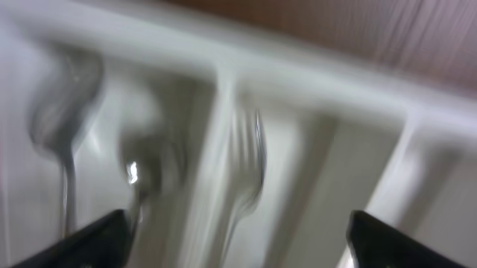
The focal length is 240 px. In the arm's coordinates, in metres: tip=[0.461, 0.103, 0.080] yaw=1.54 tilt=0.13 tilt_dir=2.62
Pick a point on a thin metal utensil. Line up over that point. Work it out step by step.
Thin metal utensil: pixel (249, 146)
Where the gripper would land: (229, 145)
Error right in the image ≈ 0.014 m
Error up in the image ≈ -0.001 m
Image right, in the arm's axes = (cos(yaw), sin(yaw)) = (cos(1.54), sin(1.54)) = (0.031, 1.000)
Image up, in the arm's axes = (-sin(yaw), cos(yaw)) = (-1.000, 0.031)
Move = error right · image right + error up · image up = 0.014 · (0.031, 1.000) + (-0.001) · (-1.000, 0.031) = (0.001, 0.014) m
Target = tip + move = (0.461, 0.103) + (0.001, 0.014) = (0.462, 0.117) m
Distance to move = √(0.001² + 0.014²) = 0.014 m
Lined up before the move (within 0.02 m)? 0.014 < 0.02, so yes
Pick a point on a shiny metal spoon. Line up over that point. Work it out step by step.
Shiny metal spoon: pixel (62, 104)
Where the gripper would land: (229, 145)
Error right in the image ≈ -0.105 m
Error up in the image ≈ 0.033 m
Image right, in the arm's axes = (cos(yaw), sin(yaw)) = (cos(1.54), sin(1.54)) = (0.031, 1.000)
Image up, in the arm's axes = (-sin(yaw), cos(yaw)) = (-1.000, 0.031)
Move = error right · image right + error up · image up = -0.105 · (0.031, 1.000) + 0.033 · (-1.000, 0.031) = (-0.036, -0.104) m
Target = tip + move = (0.461, 0.103) + (-0.036, -0.104) = (0.425, -0.001) m
Distance to move = √((-0.036)² + (-0.104)²) = 0.110 m
Lined up before the move (within 0.02 m)? 0.110 ≥ 0.02, so no
